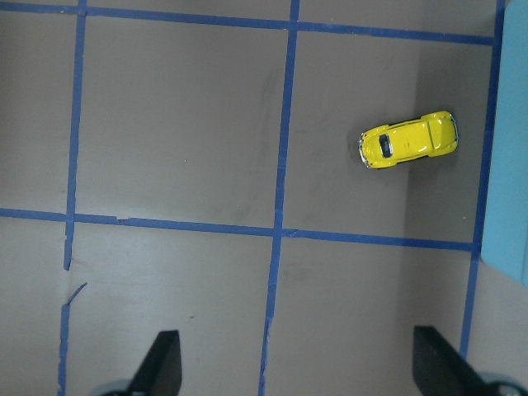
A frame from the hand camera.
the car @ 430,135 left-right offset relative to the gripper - Right by 16.8 cm.
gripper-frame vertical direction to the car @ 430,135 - Up.
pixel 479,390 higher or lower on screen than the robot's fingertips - Lower.
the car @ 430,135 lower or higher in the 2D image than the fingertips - Higher.
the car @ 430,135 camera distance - 42.1 cm.
